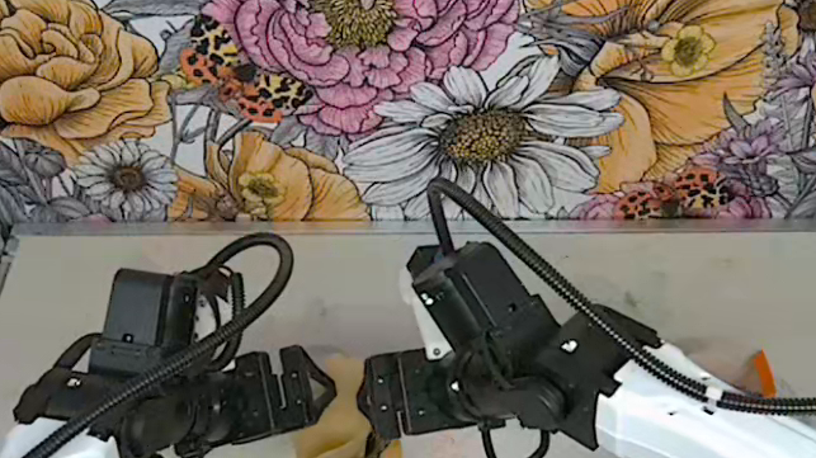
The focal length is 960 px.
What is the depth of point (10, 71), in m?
1.107
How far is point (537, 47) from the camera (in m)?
1.093
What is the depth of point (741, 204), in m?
1.279
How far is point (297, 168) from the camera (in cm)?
121.8
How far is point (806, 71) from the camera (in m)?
1.118
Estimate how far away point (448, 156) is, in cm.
121.3
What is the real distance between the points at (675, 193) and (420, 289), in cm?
70.0
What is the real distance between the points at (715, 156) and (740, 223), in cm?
13.1
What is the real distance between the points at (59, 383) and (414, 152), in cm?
68.0
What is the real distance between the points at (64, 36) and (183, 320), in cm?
55.5
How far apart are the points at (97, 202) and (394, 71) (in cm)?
44.0
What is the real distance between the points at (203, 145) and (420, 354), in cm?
57.0
